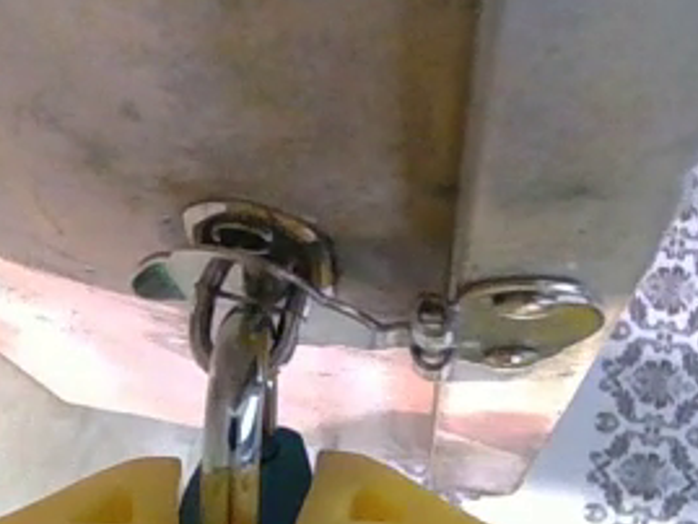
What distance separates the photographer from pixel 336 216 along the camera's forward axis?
0.077 m

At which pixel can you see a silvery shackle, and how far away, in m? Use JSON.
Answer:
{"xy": [237, 400], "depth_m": 0.079}

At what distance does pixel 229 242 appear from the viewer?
8.0cm

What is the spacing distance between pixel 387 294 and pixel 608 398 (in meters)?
0.622

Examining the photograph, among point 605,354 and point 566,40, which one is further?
point 605,354

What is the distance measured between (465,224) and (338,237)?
1.1cm

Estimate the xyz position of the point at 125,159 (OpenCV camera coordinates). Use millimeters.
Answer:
(-17, -8, 75)

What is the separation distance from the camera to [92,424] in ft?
0.709

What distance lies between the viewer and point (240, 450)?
80 mm

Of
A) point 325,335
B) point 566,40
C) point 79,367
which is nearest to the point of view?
point 566,40

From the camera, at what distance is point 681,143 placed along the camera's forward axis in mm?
61

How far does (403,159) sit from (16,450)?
0.440 feet

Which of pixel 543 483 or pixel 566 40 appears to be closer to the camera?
pixel 566 40

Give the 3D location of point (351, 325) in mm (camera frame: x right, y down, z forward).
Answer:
(0, 6, 101)

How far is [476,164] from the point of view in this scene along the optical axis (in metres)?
0.066

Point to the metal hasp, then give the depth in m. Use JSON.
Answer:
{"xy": [247, 263], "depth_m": 0.080}

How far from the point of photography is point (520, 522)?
0.701 m

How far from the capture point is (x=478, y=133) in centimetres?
6.2
